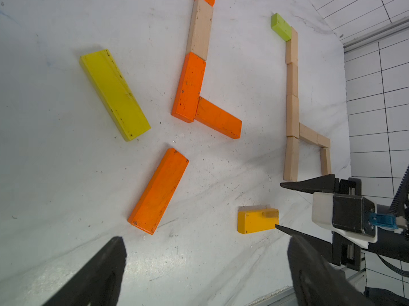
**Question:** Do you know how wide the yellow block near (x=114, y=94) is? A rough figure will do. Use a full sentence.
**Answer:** The yellow block near (x=114, y=94) is roughly 3 cm across.

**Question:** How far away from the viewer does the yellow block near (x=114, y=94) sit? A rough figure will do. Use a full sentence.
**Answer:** The z-distance from the camera to the yellow block near (x=114, y=94) is 20 cm.

